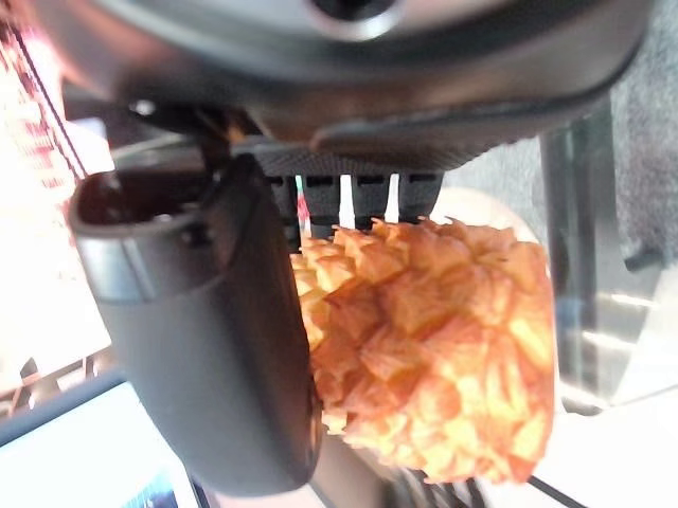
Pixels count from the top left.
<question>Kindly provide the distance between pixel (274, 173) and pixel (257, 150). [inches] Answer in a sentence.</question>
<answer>Between pixel (274, 173) and pixel (257, 150), the distance is 0.8 in.</answer>
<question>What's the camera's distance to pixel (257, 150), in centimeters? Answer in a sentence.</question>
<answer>The camera sees pixel (257, 150) at a depth of 7.3 cm.</answer>
